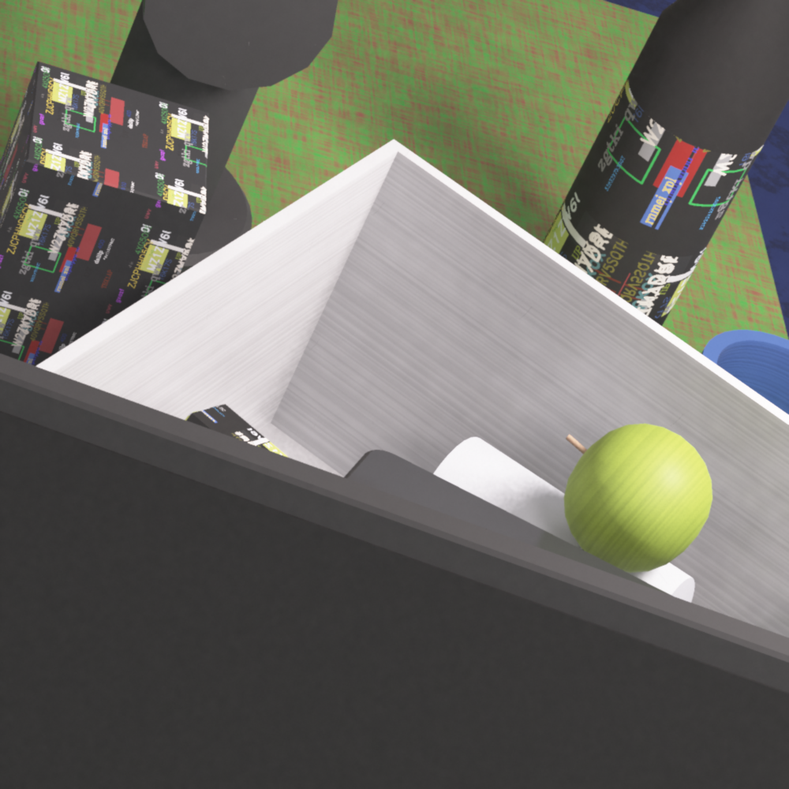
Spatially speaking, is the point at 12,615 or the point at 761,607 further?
the point at 761,607

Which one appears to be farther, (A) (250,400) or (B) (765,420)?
(A) (250,400)

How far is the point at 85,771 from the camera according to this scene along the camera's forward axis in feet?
2.274

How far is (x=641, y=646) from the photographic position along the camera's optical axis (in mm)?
656

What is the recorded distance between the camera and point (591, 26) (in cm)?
184.1

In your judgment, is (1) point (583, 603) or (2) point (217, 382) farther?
(2) point (217, 382)

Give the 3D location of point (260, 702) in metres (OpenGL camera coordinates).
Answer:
(-0.030, -0.070, -0.675)

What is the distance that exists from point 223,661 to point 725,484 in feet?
2.180

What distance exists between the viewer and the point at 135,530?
648 millimetres

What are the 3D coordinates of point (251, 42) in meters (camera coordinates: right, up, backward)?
(-0.066, 0.161, -1.370)

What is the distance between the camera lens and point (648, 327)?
51.03 inches

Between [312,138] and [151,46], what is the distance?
0.240 meters

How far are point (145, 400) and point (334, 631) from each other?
1.924 feet

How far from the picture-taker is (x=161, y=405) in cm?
126.1

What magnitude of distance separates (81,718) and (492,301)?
26.33 inches

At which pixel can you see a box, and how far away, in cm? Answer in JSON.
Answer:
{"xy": [92, 206], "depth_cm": 118.3}

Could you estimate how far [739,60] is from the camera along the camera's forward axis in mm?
1445

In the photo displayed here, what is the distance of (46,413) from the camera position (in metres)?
0.632
